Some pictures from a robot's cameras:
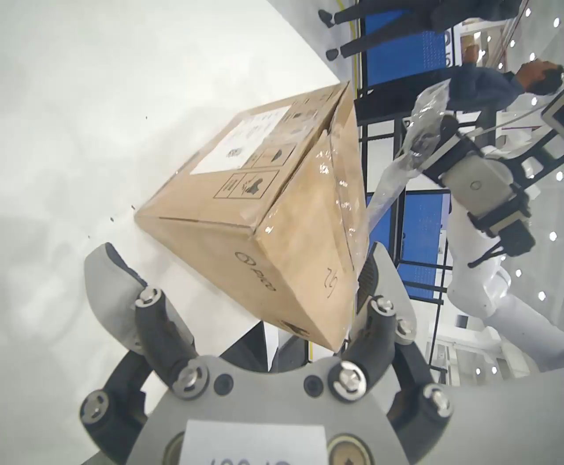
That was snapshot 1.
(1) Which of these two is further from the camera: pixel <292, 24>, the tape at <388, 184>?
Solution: Pixel <292, 24>.
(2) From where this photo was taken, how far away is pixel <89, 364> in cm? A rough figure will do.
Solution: 18 cm.
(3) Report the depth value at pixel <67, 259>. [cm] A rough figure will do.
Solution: 17 cm.
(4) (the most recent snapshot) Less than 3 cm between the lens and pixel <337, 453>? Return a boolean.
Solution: False
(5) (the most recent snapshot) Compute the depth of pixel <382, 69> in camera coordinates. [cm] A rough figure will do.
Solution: 262 cm.
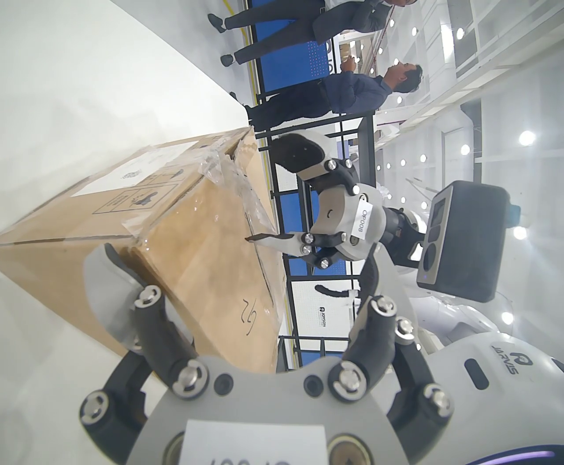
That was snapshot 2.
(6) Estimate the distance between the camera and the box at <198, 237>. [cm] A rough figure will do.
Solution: 14 cm.
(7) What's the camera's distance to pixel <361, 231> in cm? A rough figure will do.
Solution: 20 cm.
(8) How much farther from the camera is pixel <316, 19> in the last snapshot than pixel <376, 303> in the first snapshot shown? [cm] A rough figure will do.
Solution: 161 cm.
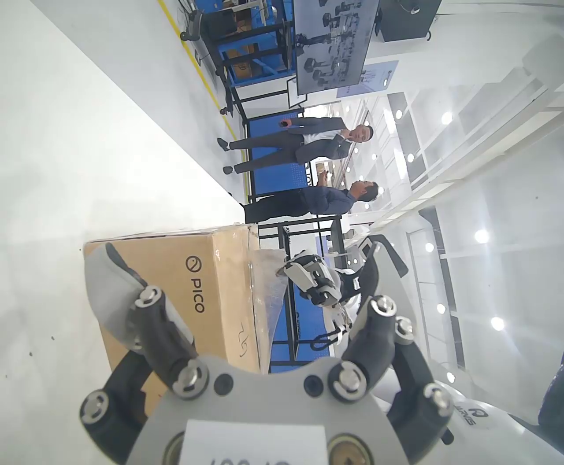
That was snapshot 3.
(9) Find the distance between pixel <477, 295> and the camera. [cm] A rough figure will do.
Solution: 432 cm.
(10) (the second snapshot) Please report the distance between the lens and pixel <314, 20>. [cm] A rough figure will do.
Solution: 171 cm.
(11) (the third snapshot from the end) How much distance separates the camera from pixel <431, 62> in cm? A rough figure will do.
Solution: 230 cm.
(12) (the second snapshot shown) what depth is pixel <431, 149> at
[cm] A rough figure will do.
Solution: 474 cm.
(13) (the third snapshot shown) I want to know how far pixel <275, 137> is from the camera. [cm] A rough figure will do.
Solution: 250 cm.
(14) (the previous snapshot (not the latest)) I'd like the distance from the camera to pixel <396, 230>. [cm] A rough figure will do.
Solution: 21 cm.
